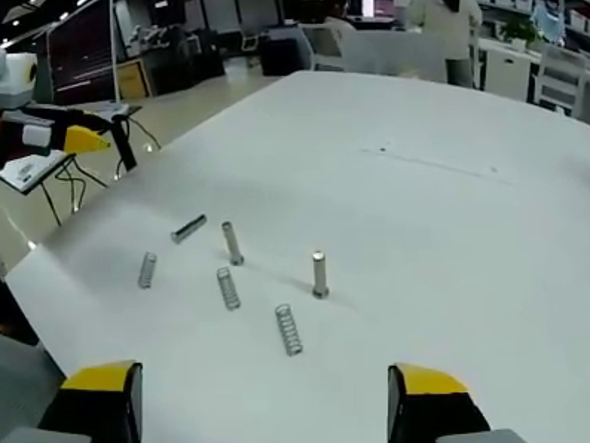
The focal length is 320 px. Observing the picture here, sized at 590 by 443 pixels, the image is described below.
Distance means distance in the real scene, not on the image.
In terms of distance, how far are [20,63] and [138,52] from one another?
5.576 m

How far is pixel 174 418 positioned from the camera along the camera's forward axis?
0.225 meters

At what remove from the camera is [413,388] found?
0.086 m

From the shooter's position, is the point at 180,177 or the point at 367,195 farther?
the point at 180,177

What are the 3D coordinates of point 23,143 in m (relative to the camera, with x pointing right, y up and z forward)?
(-0.290, 0.090, 0.239)

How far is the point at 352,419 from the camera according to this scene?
21.9 cm

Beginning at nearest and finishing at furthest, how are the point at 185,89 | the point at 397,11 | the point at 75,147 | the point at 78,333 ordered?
the point at 75,147 < the point at 78,333 < the point at 397,11 < the point at 185,89

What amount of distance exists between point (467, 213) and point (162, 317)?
1.385 feet

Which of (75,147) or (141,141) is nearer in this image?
(75,147)

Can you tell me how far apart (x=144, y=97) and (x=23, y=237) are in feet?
11.142

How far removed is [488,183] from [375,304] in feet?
1.057

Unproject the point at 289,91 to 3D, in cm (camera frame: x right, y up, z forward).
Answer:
(-1.1, 41.4, 94.5)

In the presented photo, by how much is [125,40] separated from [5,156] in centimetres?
582.9

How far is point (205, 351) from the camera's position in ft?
0.925

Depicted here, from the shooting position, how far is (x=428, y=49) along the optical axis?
3.714 feet

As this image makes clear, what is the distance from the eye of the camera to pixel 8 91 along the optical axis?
202mm

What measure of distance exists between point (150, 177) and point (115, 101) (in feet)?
0.572

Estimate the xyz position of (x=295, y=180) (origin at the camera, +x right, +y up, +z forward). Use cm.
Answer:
(0.1, 6.7, 51.1)

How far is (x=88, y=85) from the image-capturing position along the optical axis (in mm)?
508

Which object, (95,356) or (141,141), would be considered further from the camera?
(141,141)

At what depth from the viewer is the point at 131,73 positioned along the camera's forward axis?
4252mm

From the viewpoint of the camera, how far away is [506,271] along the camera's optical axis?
1.042ft

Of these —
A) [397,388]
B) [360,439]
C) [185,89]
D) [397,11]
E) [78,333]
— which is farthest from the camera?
[185,89]
